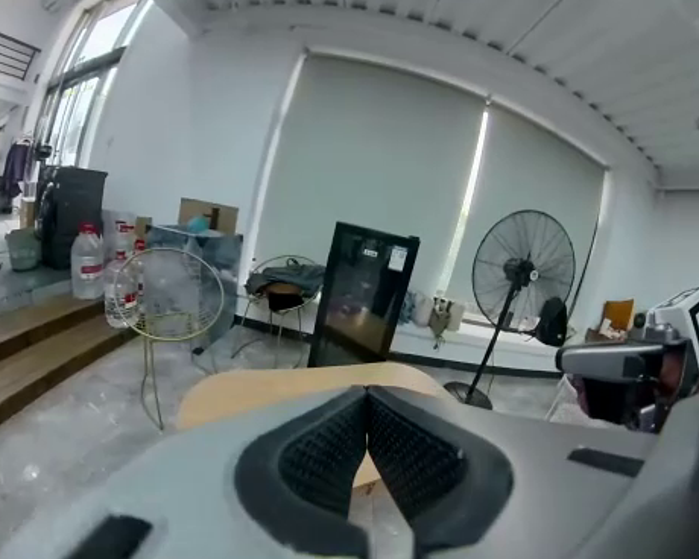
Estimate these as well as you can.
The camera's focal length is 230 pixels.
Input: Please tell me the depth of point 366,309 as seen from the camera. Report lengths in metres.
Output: Point 366,309 sits about 1.057 m away.
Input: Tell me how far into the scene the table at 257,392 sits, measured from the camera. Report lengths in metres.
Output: About 0.702 m from the camera.
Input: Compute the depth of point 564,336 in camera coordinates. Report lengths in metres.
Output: I'd estimate 1.863 m.
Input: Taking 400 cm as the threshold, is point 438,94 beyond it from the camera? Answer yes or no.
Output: No
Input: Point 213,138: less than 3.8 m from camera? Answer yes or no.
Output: Yes
